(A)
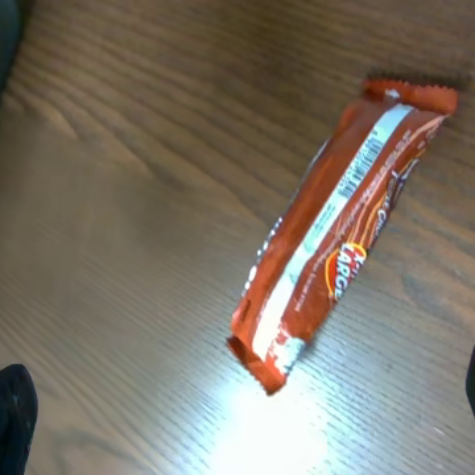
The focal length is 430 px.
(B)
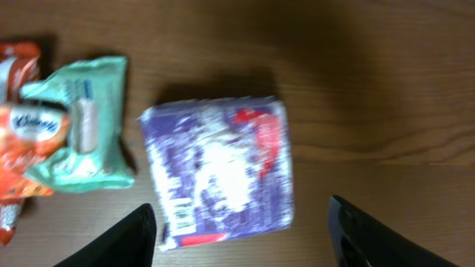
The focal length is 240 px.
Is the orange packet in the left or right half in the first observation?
right
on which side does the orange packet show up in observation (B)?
left
